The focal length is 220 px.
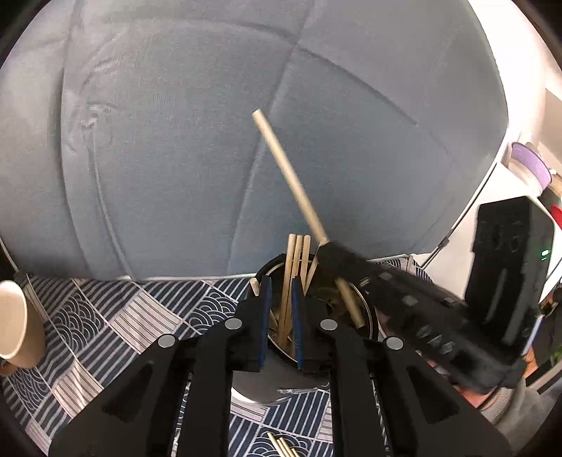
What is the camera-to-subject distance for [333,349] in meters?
0.067

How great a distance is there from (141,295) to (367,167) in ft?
1.157

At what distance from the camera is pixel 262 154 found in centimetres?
19.9

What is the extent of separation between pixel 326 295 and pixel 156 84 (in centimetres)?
22.0

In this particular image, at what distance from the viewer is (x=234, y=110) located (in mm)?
159

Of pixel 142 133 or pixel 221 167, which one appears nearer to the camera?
pixel 142 133

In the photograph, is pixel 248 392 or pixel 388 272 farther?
pixel 248 392

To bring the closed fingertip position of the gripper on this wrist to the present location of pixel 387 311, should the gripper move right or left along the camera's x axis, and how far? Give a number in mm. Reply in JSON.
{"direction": "right", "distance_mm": 56}

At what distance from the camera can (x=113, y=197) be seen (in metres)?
0.166

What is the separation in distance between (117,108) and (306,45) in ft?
0.536

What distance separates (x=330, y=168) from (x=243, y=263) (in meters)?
0.182

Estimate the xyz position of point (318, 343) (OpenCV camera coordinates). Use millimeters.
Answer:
(14, 42, 71)

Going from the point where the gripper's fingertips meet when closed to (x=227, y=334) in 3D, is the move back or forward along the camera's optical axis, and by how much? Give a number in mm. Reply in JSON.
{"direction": "back", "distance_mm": 60}

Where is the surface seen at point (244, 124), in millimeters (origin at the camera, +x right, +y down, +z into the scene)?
(-30, -91, 172)

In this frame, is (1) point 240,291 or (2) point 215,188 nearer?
(2) point 215,188

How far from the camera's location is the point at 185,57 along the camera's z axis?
0.367ft

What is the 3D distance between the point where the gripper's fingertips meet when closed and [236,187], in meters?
0.123

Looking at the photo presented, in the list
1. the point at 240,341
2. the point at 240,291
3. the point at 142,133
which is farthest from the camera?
the point at 240,291

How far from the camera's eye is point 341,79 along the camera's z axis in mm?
165

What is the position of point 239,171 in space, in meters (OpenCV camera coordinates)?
(-0.040, -0.056, 0.204)

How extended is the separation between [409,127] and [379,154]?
6.4 centimetres

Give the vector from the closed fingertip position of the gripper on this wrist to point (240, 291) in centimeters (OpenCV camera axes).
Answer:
(-6.1, 6.1, 18.8)

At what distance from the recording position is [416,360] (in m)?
0.054

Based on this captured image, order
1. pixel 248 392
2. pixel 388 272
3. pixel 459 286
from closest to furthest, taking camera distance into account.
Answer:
1. pixel 388 272
2. pixel 248 392
3. pixel 459 286

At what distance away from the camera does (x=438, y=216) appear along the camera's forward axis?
0.483 m

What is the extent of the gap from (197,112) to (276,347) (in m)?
0.179

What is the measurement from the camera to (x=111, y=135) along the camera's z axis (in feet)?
0.419
